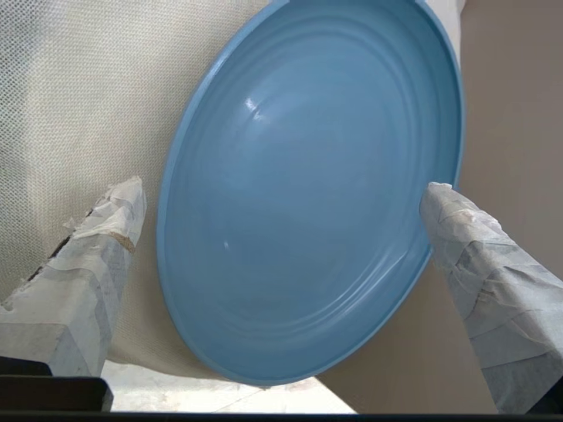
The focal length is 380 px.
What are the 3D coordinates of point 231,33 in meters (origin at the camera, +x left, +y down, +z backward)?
(0.019, -0.067, -0.144)

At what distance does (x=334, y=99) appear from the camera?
0.197 metres

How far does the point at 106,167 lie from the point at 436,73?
0.589 feet

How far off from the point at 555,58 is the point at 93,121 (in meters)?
0.289

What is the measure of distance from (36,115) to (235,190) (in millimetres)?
87

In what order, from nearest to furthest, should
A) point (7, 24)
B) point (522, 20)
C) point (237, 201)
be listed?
point (7, 24), point (237, 201), point (522, 20)

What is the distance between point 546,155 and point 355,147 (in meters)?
0.126

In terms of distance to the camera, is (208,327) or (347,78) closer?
(208,327)

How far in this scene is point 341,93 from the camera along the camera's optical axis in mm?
198

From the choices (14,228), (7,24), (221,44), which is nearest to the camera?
(7,24)

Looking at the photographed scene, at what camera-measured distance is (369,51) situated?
0.647 feet

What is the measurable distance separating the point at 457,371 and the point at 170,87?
23.2 cm

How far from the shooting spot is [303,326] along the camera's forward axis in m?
0.216

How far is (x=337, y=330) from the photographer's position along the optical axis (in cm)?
23.0

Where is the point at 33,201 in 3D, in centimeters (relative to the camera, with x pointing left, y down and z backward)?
(8.0, -0.3, -11.6)

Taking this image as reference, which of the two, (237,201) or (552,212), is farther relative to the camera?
(552,212)

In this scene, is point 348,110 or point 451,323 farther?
point 451,323

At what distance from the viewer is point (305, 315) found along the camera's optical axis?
0.219m

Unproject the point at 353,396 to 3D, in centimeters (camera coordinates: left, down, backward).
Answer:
(-5.2, 13.5, -27.9)

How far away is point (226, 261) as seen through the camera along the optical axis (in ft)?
0.581

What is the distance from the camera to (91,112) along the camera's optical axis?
118mm

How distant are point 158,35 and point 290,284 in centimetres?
14.0

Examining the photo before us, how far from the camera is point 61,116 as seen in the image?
11.3 cm
